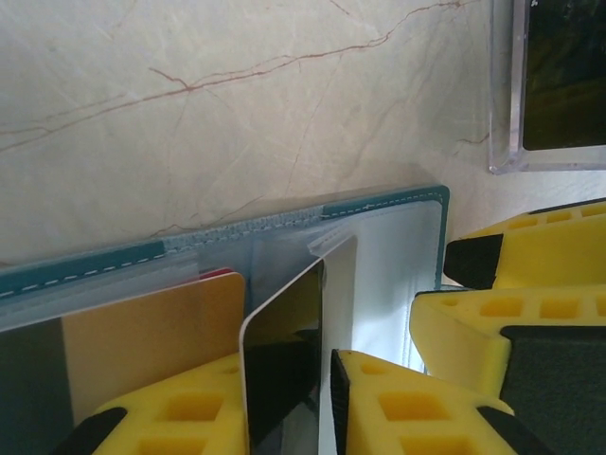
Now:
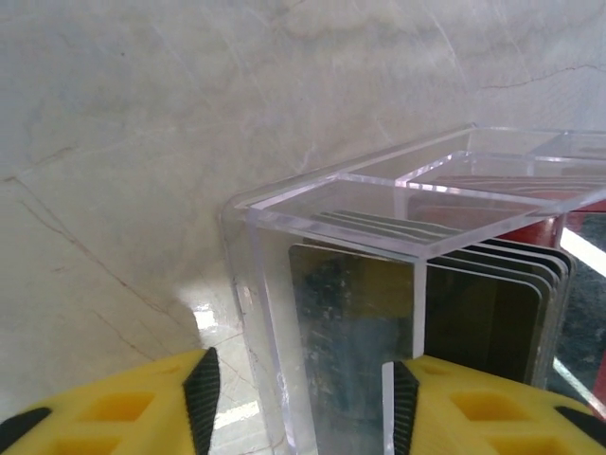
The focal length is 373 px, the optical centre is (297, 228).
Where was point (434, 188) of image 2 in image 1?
out of view
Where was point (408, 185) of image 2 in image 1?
out of view
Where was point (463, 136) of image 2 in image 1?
out of view
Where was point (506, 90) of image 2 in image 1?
out of view
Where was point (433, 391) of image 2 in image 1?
on the gripper
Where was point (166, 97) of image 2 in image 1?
out of view
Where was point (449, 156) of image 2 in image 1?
out of view
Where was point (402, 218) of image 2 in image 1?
out of view
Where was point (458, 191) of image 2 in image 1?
out of view
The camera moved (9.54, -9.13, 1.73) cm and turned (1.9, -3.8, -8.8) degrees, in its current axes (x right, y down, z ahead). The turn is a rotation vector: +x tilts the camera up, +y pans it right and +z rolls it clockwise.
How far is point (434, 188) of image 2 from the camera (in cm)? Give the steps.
Same point in image 1: out of view, so can't triangulate
Estimated depth ≈ 10.6 cm
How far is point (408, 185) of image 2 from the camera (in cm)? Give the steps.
Same point in image 1: out of view, so can't triangulate
Estimated depth ≈ 11.0 cm
